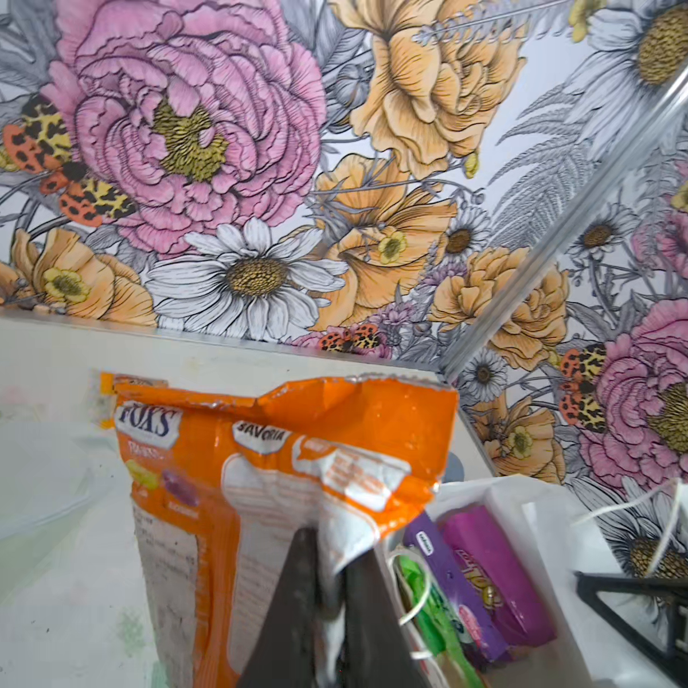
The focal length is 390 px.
If each object's y is its pixel distance from the top edge of the image, which is nearer zero, the orange packet at [328, 454] or the purple packet at [477, 632]?
The orange packet
If you subtract the horizontal image position of the magenta packet at [488, 562] from that of the orange packet at [328, 454], measured from the left edge, is the result positive?
No
If this picture were projected onto a screen, which side would the purple packet at [477, 632] be on for the audience in front: right or left?
Right
If the magenta packet at [488, 562] stays put and the orange packet at [328, 454] is nudged so they separate, which way is the orange packet at [328, 454] nudged, right or left, as the camera sees it?
Left
